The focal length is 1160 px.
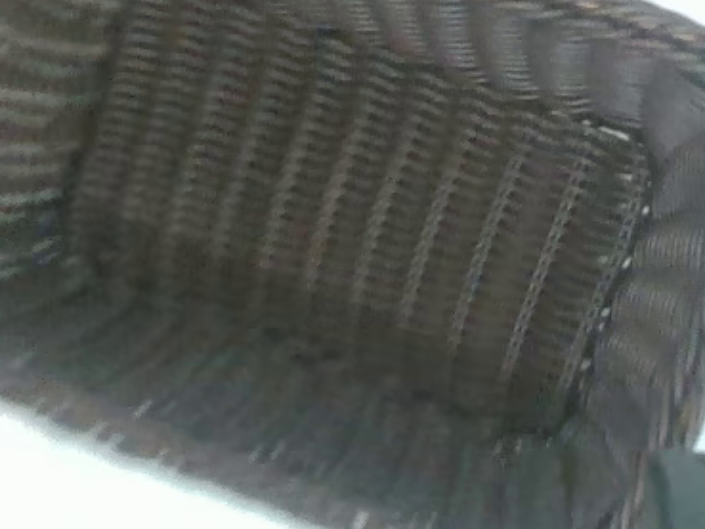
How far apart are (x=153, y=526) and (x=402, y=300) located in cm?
14.8

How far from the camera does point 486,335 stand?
464 millimetres

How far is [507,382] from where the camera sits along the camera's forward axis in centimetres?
46.2

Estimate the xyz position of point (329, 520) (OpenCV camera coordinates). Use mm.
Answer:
(-7, 84, 382)

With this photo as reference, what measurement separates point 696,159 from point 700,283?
0.063m

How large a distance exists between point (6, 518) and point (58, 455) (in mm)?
37

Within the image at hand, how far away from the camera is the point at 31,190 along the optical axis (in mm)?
480

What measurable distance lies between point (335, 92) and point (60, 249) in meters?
0.135

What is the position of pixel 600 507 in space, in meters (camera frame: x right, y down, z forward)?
(0.083, 0.082, 0.389)

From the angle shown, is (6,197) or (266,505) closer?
(266,505)

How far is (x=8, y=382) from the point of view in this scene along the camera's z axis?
40.7cm

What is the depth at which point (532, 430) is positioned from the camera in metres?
0.462

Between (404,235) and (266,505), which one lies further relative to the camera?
(404,235)

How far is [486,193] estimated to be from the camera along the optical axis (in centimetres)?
46.2

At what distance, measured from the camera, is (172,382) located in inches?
17.00

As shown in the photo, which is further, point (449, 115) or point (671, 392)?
point (449, 115)

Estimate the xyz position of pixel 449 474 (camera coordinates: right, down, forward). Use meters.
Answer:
(0.035, 0.077, 0.423)

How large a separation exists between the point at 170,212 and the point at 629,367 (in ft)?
0.665

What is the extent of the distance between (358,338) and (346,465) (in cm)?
7.9

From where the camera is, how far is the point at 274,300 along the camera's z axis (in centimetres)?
48.7

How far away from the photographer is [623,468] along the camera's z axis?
1.266 ft
